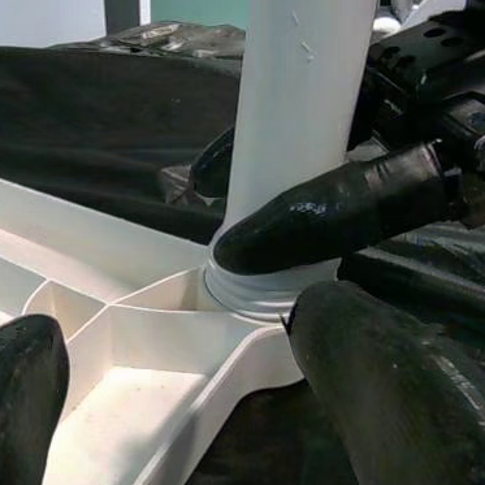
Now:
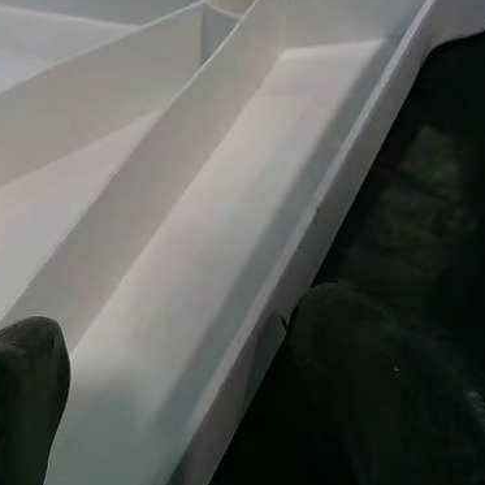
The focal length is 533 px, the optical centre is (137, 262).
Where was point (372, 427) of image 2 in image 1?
on the gripper
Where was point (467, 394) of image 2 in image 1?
on the gripper
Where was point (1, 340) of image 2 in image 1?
on the gripper
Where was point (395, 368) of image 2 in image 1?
on the gripper
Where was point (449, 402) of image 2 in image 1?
on the gripper
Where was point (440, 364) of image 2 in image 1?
on the gripper
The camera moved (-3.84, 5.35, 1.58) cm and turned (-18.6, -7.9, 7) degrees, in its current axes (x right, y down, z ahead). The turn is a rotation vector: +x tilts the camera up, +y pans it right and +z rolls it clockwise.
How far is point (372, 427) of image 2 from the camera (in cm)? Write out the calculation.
Match in image 1: it moves with the camera, so can't triangulate
Depth by eye ≈ 7.5 cm
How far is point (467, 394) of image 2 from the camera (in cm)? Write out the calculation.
Match in image 1: it moves with the camera, so can't triangulate
Depth by eye ≈ 6.2 cm
